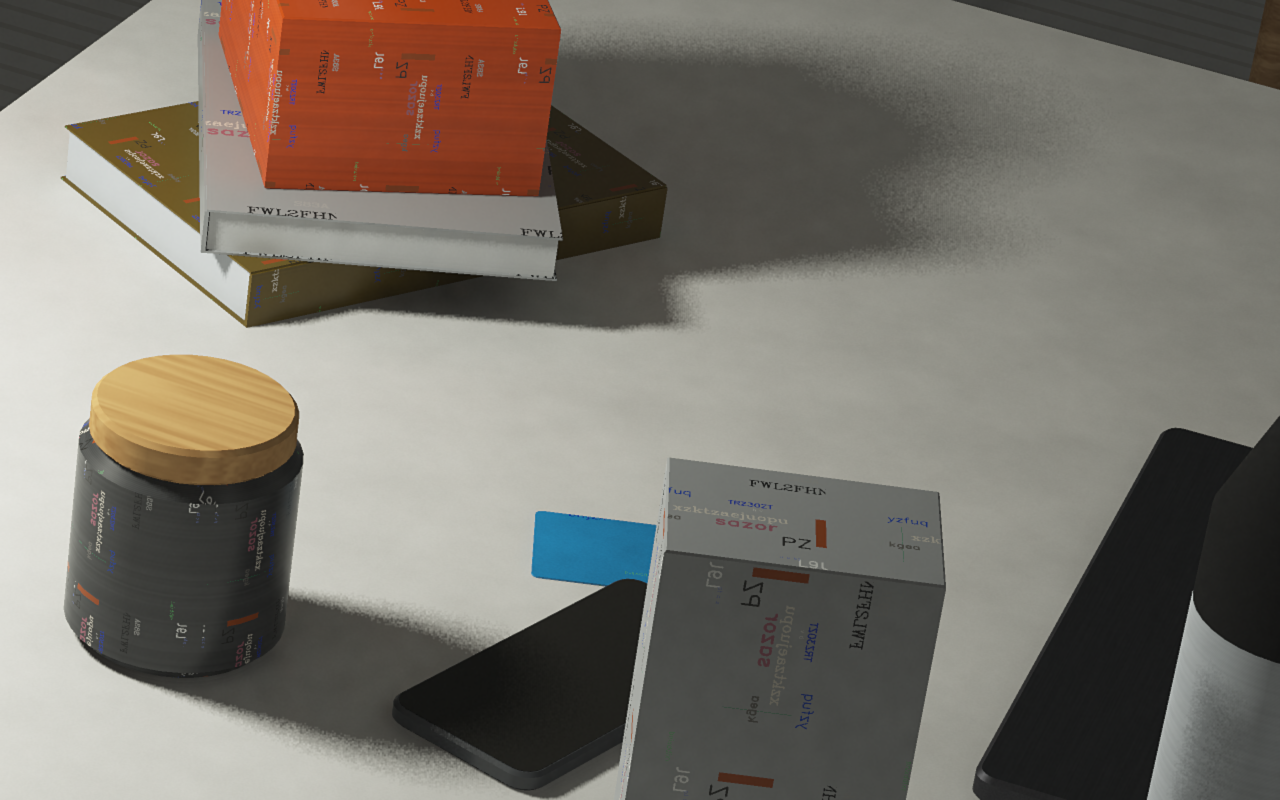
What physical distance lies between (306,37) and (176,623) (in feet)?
1.161

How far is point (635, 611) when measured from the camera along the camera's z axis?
188.0cm

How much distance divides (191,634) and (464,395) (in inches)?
10.95

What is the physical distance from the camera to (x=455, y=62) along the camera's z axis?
81.37 inches

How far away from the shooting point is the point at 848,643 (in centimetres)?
160.6

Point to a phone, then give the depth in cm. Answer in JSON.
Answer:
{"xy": [537, 692], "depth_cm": 181.7}

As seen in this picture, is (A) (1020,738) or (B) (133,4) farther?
(B) (133,4)

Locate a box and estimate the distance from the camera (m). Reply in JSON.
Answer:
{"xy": [395, 92], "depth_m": 2.068}

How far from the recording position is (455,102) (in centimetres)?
207.6

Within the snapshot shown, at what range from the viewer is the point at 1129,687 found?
1.872 meters

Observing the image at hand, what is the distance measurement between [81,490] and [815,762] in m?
0.328

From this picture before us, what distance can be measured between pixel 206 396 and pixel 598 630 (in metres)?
0.187

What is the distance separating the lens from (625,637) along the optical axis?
1.862 meters

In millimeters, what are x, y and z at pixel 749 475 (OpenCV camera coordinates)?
(38, 26, 1645)

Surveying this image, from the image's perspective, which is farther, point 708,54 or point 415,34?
point 708,54

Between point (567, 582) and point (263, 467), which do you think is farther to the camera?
point (567, 582)

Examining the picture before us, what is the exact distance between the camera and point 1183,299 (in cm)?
221.5

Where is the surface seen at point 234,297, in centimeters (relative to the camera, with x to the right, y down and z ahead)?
(-17.7, -4.5, 207.2)

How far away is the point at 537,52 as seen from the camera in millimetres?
2072
